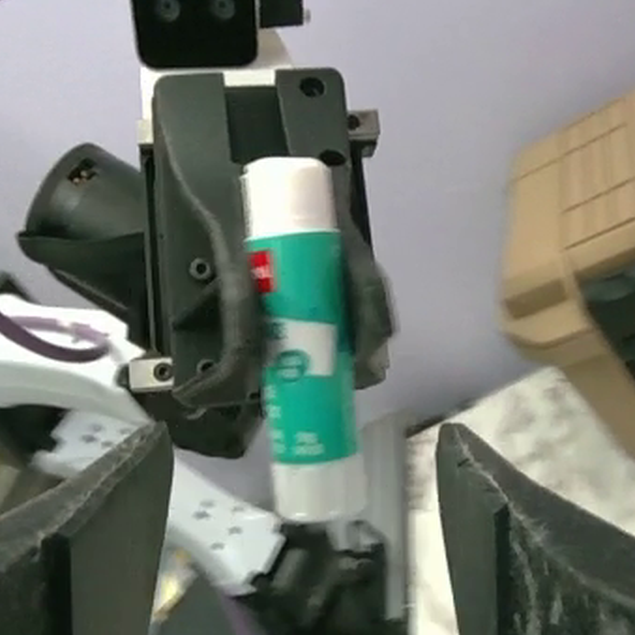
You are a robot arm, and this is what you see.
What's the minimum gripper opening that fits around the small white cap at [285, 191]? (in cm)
1.8 cm
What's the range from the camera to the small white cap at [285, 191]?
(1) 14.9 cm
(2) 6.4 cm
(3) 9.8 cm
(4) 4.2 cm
(1) 14.9 cm
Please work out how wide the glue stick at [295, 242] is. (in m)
0.016 m
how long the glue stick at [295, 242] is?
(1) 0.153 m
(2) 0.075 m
(2) 0.075 m
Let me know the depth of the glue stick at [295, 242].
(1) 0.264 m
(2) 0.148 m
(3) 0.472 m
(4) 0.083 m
(2) 0.148 m
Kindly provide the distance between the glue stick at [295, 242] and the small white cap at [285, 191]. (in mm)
11 mm
